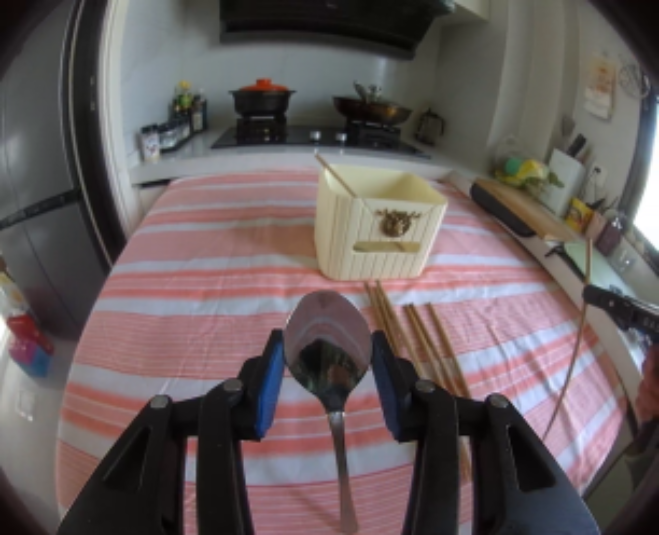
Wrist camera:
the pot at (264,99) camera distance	27 inches.
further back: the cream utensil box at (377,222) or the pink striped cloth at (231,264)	The pink striped cloth.
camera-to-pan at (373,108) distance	29 inches.
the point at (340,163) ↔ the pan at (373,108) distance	11 inches.
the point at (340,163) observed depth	27 inches.
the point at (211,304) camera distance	11 inches.
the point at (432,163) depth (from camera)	30 inches.
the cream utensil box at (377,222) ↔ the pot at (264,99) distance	28 inches.
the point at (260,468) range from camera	6 inches.
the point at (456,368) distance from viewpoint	10 inches.
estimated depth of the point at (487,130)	30 inches.
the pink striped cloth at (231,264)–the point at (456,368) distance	13 inches.
